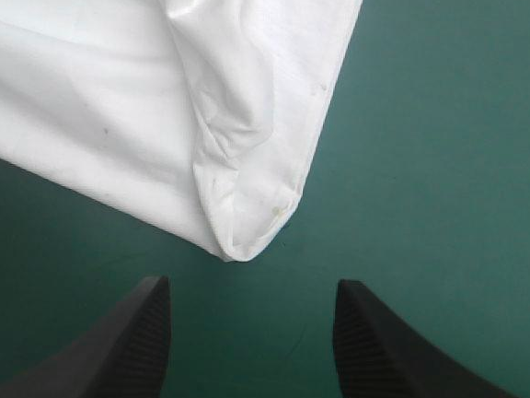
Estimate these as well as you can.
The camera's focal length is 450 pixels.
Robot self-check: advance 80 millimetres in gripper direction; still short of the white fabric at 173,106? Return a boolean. true
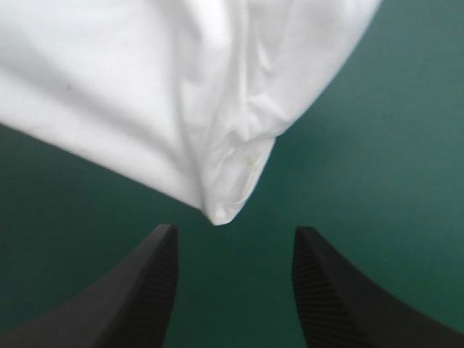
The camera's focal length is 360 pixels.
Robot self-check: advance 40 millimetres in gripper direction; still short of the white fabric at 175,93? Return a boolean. true
